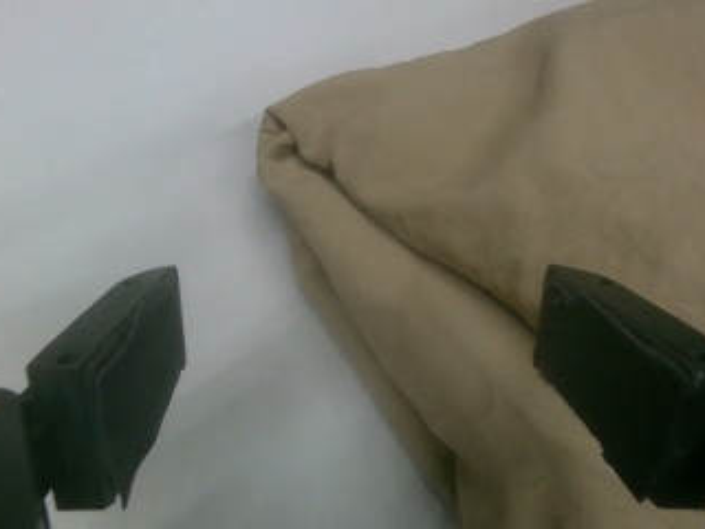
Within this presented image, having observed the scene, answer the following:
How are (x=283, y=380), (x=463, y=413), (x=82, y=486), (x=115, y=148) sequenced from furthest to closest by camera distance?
1. (x=115, y=148)
2. (x=283, y=380)
3. (x=463, y=413)
4. (x=82, y=486)

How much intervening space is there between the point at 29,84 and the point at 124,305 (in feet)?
0.476

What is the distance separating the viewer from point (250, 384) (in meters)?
0.136

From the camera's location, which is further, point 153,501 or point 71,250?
point 71,250

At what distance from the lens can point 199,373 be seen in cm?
13.4

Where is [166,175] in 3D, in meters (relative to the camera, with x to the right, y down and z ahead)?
(-0.066, -0.031, 0.162)

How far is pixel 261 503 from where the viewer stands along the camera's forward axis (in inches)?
4.82

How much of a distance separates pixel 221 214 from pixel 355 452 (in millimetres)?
87

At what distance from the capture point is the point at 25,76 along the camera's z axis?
0.171 metres

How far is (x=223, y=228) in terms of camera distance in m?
0.157

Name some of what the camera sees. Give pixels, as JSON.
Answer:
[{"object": "garment", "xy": [551, 208]}]

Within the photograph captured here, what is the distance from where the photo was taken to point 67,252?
0.468 ft

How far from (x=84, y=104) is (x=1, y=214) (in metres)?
0.053

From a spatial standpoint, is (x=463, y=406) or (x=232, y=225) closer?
(x=463, y=406)

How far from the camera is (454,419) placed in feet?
0.368

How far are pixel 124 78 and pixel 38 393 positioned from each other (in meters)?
0.156

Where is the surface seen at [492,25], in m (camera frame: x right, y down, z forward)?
(0.067, -0.115, 0.235)

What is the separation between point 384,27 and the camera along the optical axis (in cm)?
22.0
